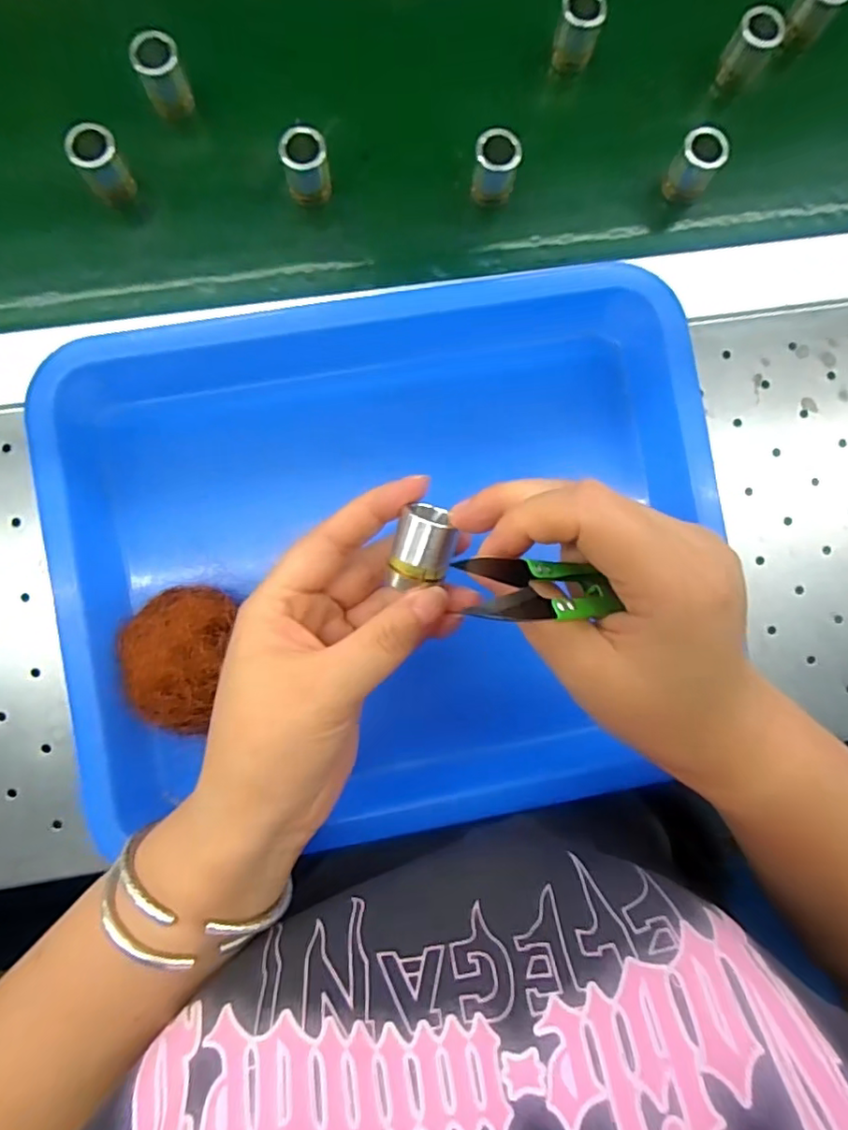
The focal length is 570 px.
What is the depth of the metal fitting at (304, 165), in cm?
30.4
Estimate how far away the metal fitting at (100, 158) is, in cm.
30.5
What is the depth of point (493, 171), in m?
0.303
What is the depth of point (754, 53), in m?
0.321
